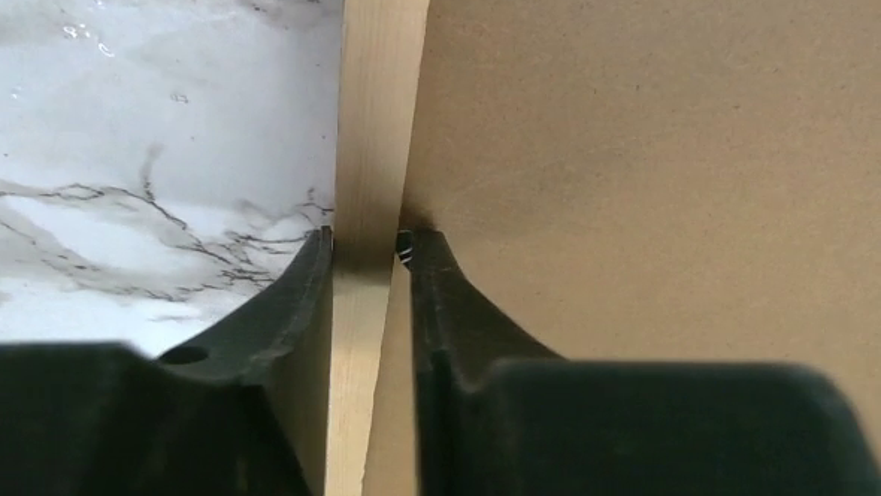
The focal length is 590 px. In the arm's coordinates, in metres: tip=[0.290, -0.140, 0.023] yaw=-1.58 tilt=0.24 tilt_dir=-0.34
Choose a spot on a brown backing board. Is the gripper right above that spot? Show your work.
Brown backing board: at (647, 147)
Where the gripper would land: (382, 246)
Offset right in the picture ≈ 0.063 m
Offset up in the picture ≈ 0.027 m
Picture right, in the arm's axes = (cos(yaw), sin(yaw)) = (cos(-1.58), sin(-1.58)) = (-0.009, -1.000)
Picture up, in the arm's axes = (-sin(yaw), cos(yaw)) = (1.000, -0.009)
Move = offset right · picture right + offset up · picture up = 0.063 · (-0.009, -1.000) + 0.027 · (1.000, -0.009) = (0.026, -0.063) m
New position = tip + move = (0.290, -0.140) + (0.026, -0.063) = (0.316, -0.203) m
Length of the move = √(0.026² + (-0.063)²) = 0.068 m
Lined up (within 0.02 m)? 0.068 ≥ 0.02, so no
